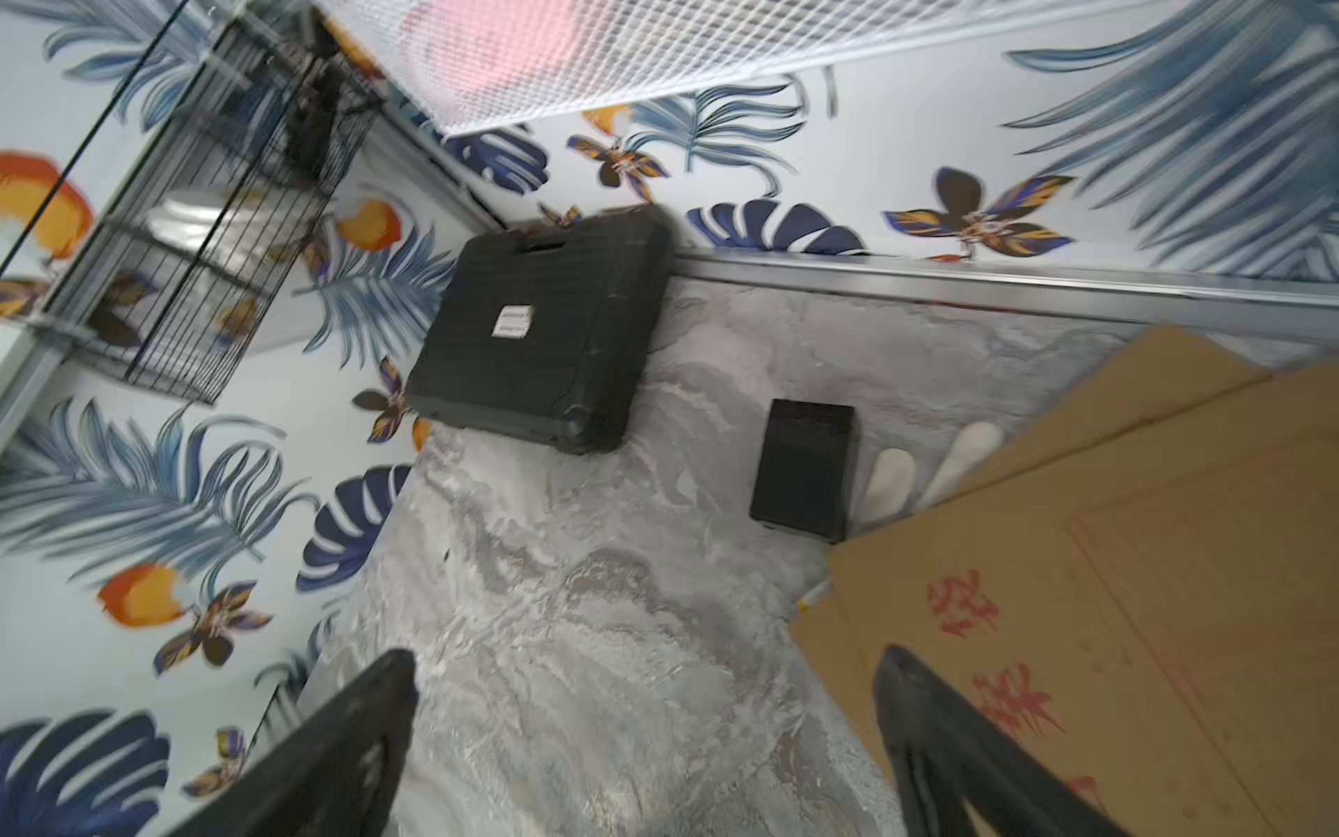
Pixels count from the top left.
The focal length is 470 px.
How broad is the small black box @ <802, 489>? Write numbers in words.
Seven centimetres.

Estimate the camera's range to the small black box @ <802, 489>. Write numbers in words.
Thirty-eight centimetres.

